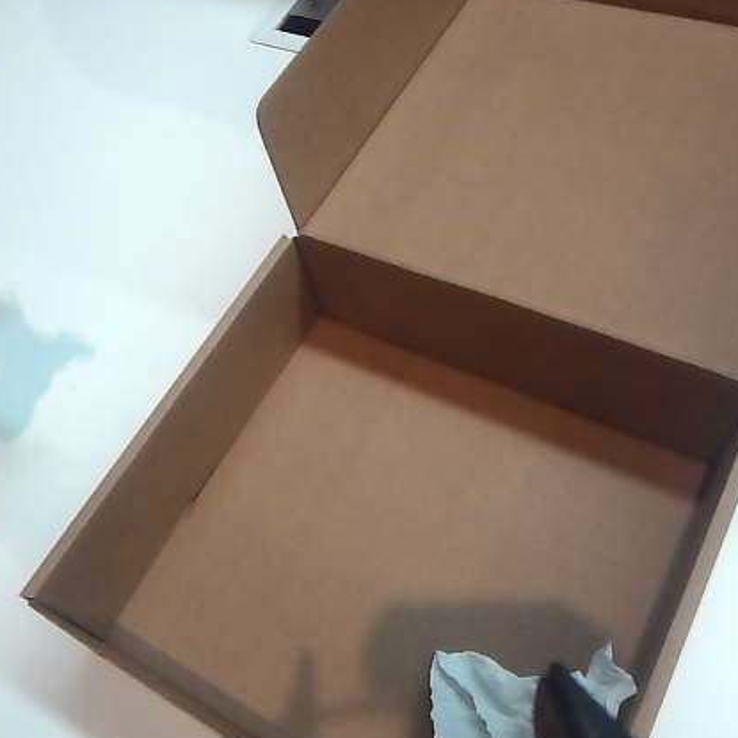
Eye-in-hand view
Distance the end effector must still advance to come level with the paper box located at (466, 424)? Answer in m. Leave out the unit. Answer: 0.233
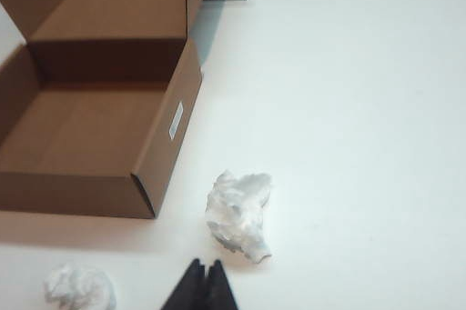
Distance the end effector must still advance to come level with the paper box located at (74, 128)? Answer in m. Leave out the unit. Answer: 0.306
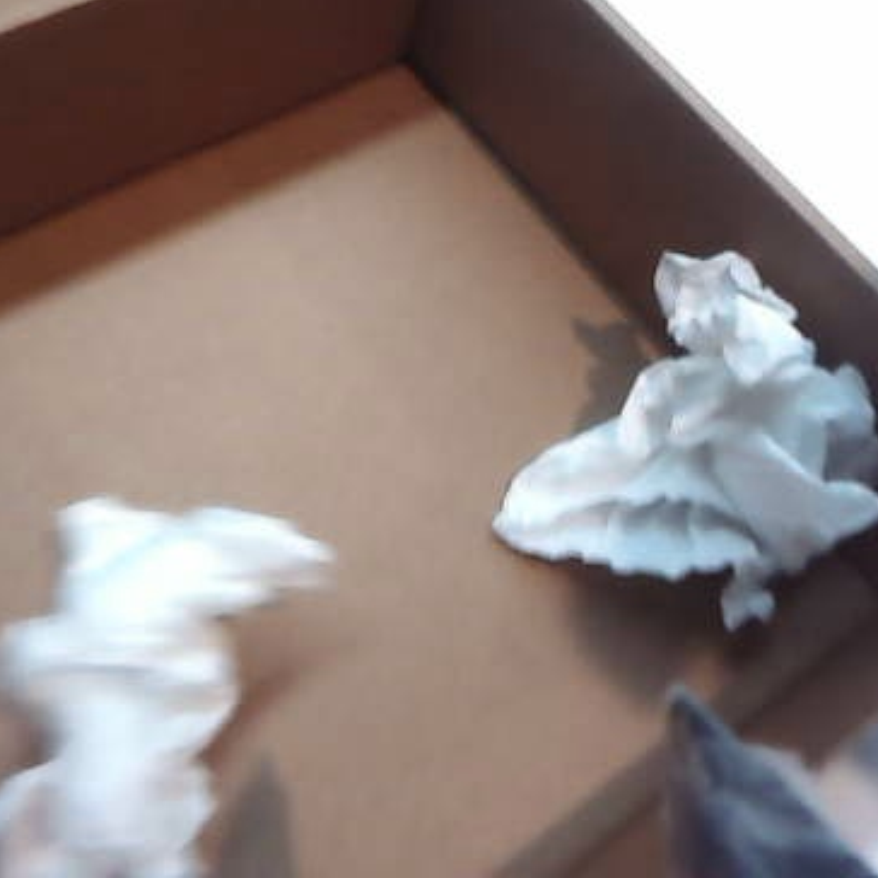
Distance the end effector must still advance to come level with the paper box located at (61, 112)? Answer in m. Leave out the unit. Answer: 0.163
